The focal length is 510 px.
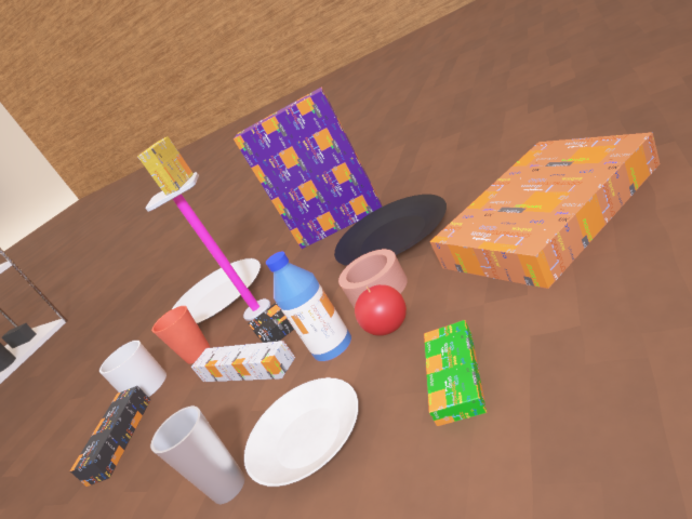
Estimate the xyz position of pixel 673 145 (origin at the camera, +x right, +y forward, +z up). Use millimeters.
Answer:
(514, 795, 179)

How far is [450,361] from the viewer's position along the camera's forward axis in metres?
0.597

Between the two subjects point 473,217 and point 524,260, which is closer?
point 524,260

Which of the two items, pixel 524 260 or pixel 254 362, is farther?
pixel 254 362

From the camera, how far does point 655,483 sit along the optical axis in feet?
1.327

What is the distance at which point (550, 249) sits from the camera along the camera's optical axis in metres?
0.649

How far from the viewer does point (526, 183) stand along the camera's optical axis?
80.4cm

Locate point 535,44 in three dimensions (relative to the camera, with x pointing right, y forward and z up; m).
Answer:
(0.635, 1.696, 0.718)

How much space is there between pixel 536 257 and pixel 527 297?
0.059 meters

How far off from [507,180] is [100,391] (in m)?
0.916

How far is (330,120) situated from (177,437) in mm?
691

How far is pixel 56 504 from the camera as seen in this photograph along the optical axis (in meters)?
0.793

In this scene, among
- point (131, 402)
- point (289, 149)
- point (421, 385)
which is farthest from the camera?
point (289, 149)

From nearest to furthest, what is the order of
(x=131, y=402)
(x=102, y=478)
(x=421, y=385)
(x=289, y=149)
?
(x=421, y=385)
(x=102, y=478)
(x=131, y=402)
(x=289, y=149)

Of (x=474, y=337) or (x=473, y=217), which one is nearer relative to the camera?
(x=474, y=337)

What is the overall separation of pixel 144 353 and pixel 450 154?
32.16 inches

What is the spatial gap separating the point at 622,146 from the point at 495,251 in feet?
0.881

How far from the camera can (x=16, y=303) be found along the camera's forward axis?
2.323 metres

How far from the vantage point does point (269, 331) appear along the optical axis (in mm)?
868

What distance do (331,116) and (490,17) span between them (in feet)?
6.275

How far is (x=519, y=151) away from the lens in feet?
3.449

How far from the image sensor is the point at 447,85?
181.4cm

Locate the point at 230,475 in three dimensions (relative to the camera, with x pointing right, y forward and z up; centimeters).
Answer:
(-13.9, 61.3, -26.1)
